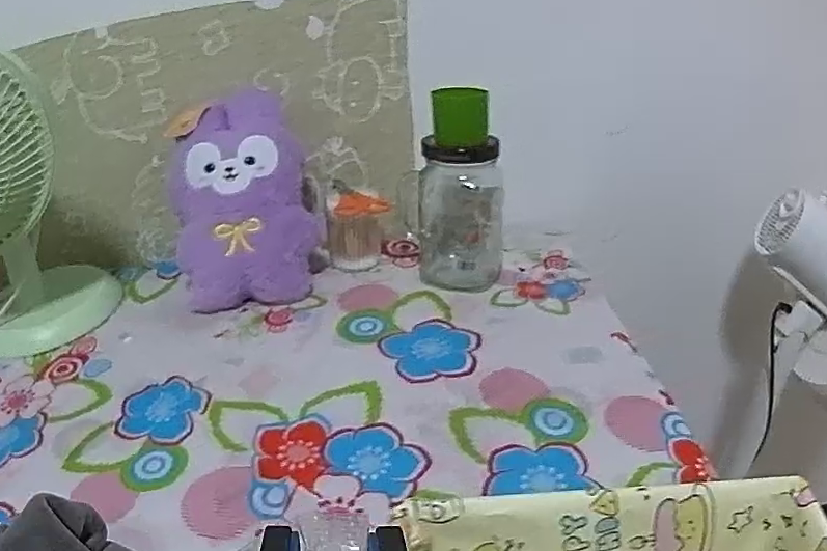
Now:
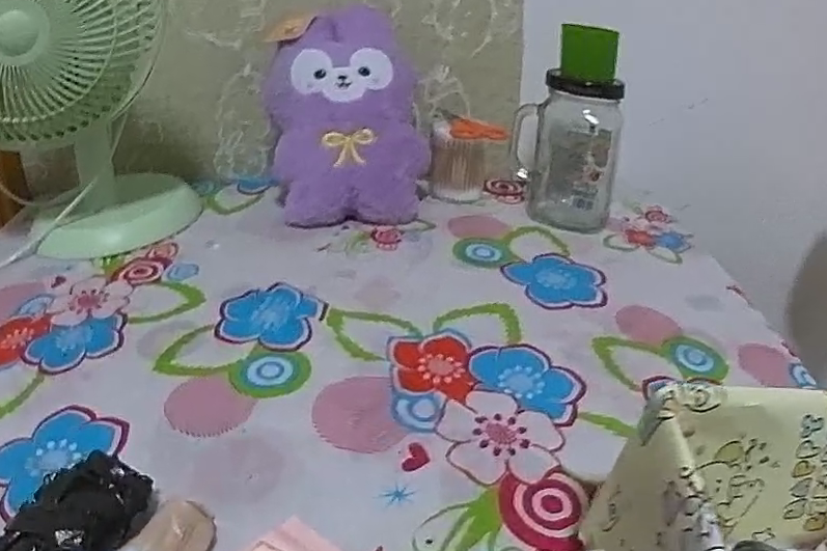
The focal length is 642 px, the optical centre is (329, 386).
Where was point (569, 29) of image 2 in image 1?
[438, 95]
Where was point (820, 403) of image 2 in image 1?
[579, 503]
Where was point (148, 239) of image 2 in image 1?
[72, 334]
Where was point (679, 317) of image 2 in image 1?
[549, 376]
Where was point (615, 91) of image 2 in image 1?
[489, 152]
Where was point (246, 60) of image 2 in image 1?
[153, 151]
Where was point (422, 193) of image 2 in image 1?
[321, 265]
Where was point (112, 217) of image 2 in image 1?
[42, 314]
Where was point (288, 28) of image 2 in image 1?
[184, 122]
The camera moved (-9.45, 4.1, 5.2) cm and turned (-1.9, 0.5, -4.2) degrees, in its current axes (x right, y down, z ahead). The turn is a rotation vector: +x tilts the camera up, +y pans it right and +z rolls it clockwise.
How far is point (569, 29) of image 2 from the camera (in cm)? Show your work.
In image 1: (438, 95)
Lens distortion: too large to triangulate
Depth ≈ 45.9 cm
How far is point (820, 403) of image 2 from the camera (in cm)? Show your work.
In image 1: (579, 503)
Lens distortion: too large to triangulate
Depth ≈ 19.6 cm
